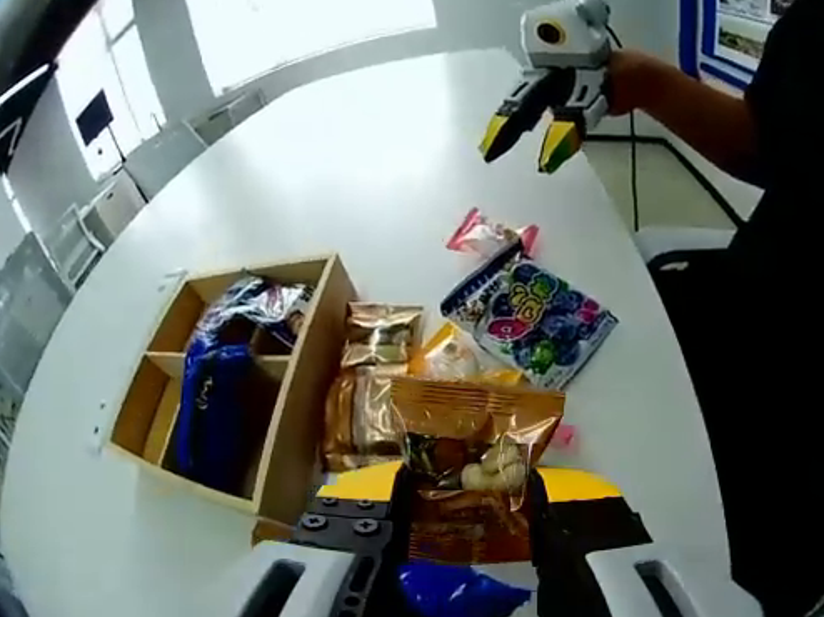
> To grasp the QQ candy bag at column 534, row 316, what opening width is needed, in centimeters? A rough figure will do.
About 10 cm
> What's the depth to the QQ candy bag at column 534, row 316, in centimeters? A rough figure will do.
About 24 cm
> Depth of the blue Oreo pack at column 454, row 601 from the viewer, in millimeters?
About 109 mm
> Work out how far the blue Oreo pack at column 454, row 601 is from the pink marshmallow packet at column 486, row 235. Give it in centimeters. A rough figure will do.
About 26 cm
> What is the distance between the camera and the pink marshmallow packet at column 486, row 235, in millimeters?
About 291 mm
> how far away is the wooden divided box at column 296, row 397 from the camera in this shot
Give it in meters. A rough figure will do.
About 0.19 m
